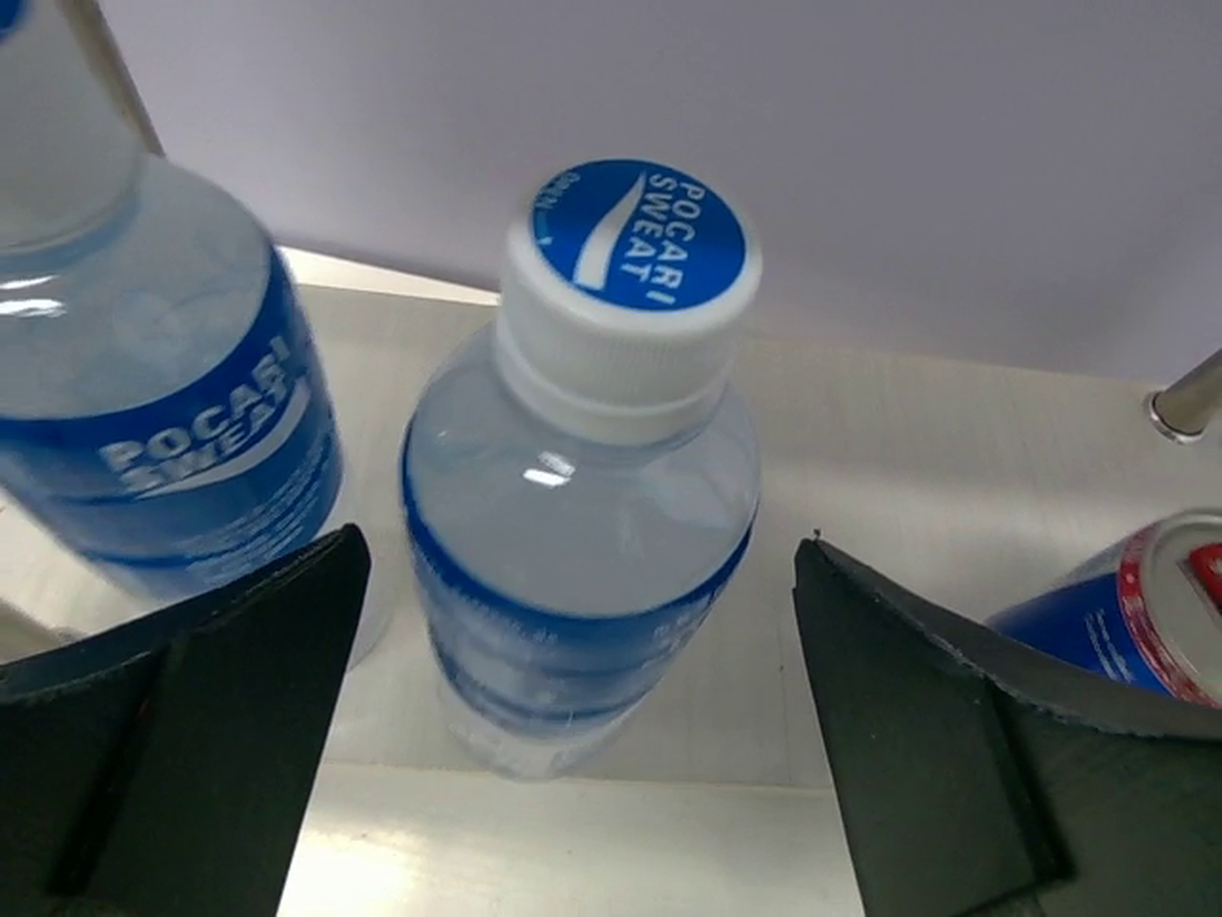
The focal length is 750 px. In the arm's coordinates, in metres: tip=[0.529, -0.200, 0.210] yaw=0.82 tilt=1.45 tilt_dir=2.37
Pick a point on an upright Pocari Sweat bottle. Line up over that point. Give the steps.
Upright Pocari Sweat bottle: at (583, 476)
Where the gripper would land: (578, 552)
Error right in the image ≈ -0.005 m
Error up in the image ≈ -0.010 m (measured in the arm's xy plane; from this camera angle, the point appears above the landing spot)
Image right, in the arm's axes = (cos(yaw), sin(yaw)) = (cos(0.82), sin(0.82)) = (0.682, 0.731)
Image up, in the arm's axes = (-sin(yaw), cos(yaw)) = (-0.731, 0.682)
Move = error right × image right + error up × image up = -0.005 × (0.682, 0.731) + (-0.010) × (-0.731, 0.682) = (0.004, -0.010) m
New position = tip + move = (0.529, -0.200) + (0.004, -0.010) = (0.533, -0.210) m
Length of the move = √(0.004² + (-0.010)²) = 0.011 m
Lined up already (within 0.02 m)? 0.011 < 0.02, so yes
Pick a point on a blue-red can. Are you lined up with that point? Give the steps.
Blue-red can: at (1137, 614)
Where the gripper would land: (578, 552)
Error right in the image ≈ 0.121 m
Error up in the image ≈ -0.005 m
Image right, in the arm's axes = (cos(yaw), sin(yaw)) = (cos(0.82), sin(0.82)) = (0.682, 0.731)
Image up, in the arm's axes = (-sin(yaw), cos(yaw)) = (-0.731, 0.682)
Move = error right × image right + error up × image up = 0.121 × (0.682, 0.731) + (-0.005) × (-0.731, 0.682) = (0.086, 0.085) m
New position = tip + move = (0.529, -0.200) + (0.086, 0.085) = (0.615, -0.115) m
Length of the move = √(0.086² + 0.085²) = 0.121 m
Lined up (within 0.02 m)? 0.121 ≥ 0.02, so no
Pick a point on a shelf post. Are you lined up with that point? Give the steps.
Shelf post: at (1186, 398)
Where the gripper would land: (578, 552)
Error right in the image ≈ 0.299 m
Error up in the image ≈ 0.155 m
Image right, in the arm's axes = (cos(yaw), sin(yaw)) = (cos(0.82), sin(0.82)) = (0.682, 0.731)
Image up, in the arm's axes = (-sin(yaw), cos(yaw)) = (-0.731, 0.682)
Move = error right × image right + error up × image up = 0.299 × (0.682, 0.731) + 0.155 × (-0.731, 0.682) = (0.091, 0.324) m
New position = tip + move = (0.529, -0.200) + (0.091, 0.324) = (0.620, 0.124) m
Length of the move = √(0.091² + 0.324²) = 0.337 m
Lined up (within 0.02 m)? 0.337 ≥ 0.02, so no
